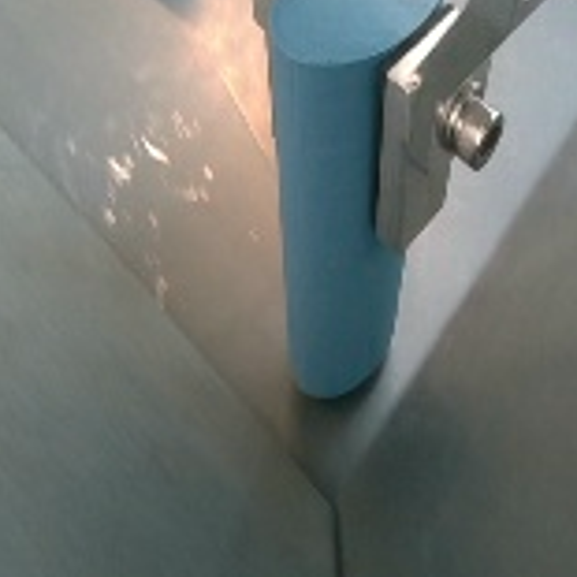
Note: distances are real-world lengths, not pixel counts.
The vector from the spot at column 571, row 441 to the spot at column 519, row 325 has a length of 4.6 cm.
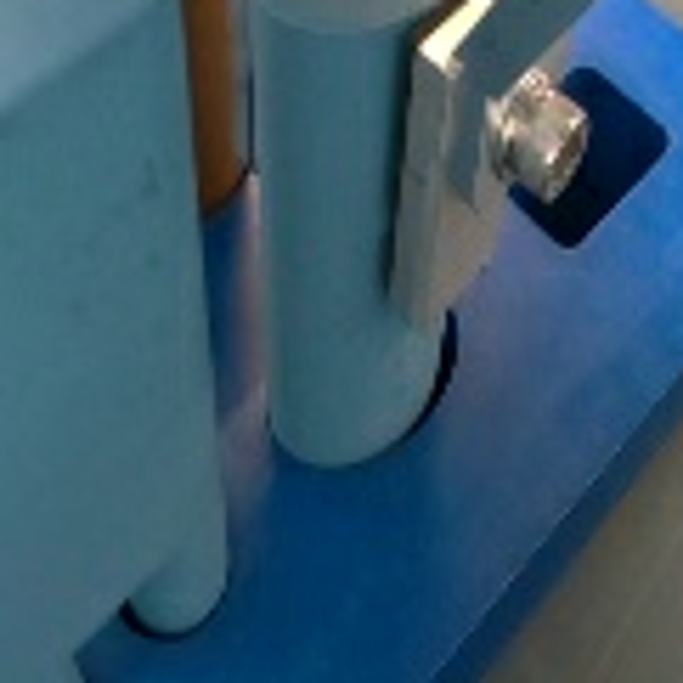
The vector from the spot at column 36, row 76 to the spot at column 87, row 98 has a length of 0.5 cm.
